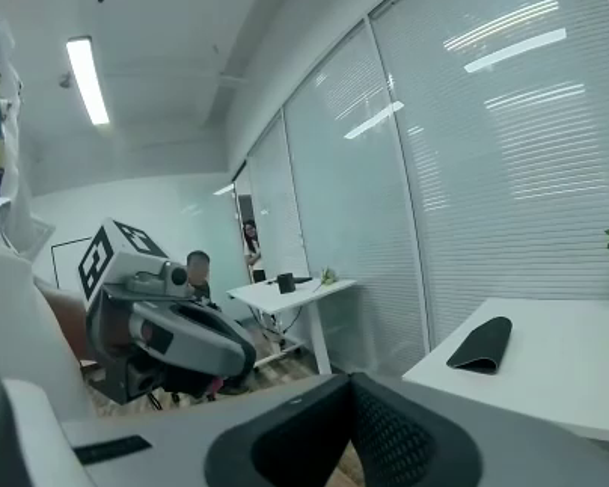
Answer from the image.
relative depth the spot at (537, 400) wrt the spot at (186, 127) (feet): -12
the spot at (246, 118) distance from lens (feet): 10
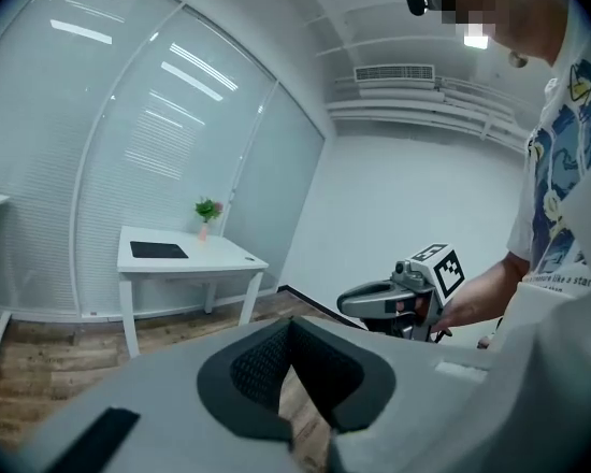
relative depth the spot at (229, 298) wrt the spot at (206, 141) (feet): 2
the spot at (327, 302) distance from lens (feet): 7
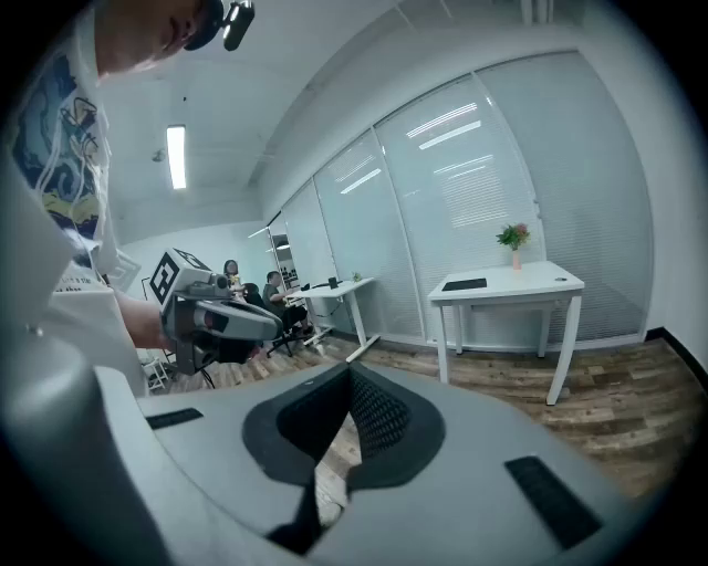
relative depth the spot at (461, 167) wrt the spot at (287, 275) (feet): -10
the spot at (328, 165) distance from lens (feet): 7
